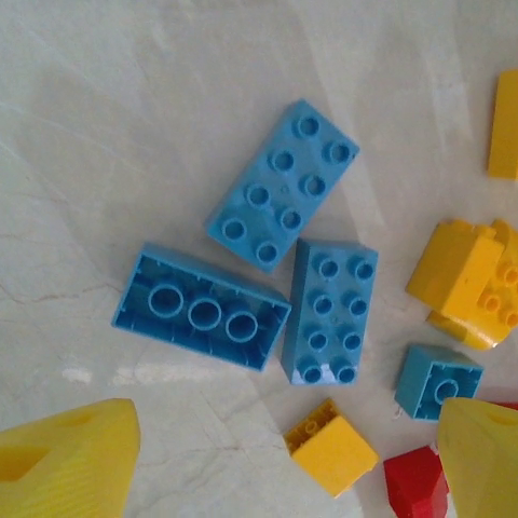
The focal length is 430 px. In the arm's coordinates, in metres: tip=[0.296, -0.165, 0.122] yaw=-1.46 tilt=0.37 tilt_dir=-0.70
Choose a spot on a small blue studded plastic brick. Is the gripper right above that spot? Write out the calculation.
Small blue studded plastic brick: pixel (297, 166)
Spot straight below the gripper: (231, 307)
Error right in the image ≈ 0.027 m
Error up in the image ≈ 0.056 m
Image right, in the arm's axes = (cos(yaw), sin(yaw)) = (cos(-1.46), sin(-1.46)) = (0.111, -0.994)
Image up, in the arm's axes = (-sin(yaw), cos(yaw)) = (0.994, 0.111)
Move = error right × image right + error up × image up = 0.027 × (0.111, -0.994) + 0.056 × (0.994, 0.111) = (0.059, -0.021) m
Target = tip + move = (0.296, -0.165) + (0.059, -0.021) = (0.355, -0.186) m
Distance to move = √(0.059² + (-0.021)²) = 0.063 m
Lined up (within 0.02 m)? 0.063 ≥ 0.02, so no
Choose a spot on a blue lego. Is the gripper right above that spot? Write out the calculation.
Blue lego: pixel (436, 372)
Spot straight below the gripper: (231, 307)
Error right in the image ≈ 0.100 m
Error up in the image ≈ -0.043 m
Image right, in the arm's axes = (cos(yaw), sin(yaw)) = (cos(-1.46), sin(-1.46)) = (0.111, -0.994)
Image up, in the arm's axes = (-sin(yaw), cos(yaw)) = (0.994, 0.111)
Move = error right × image right + error up × image up = 0.100 × (0.111, -0.994) + (-0.043) × (0.994, 0.111) = (-0.032, -0.104) m
Target = tip + move = (0.296, -0.165) + (-0.032, -0.104) = (0.264, -0.269) m
Distance to move = √((-0.032)² + (-0.104)²) = 0.109 m
Lined up (within 0.02 m)? 0.109 ≥ 0.02, so no
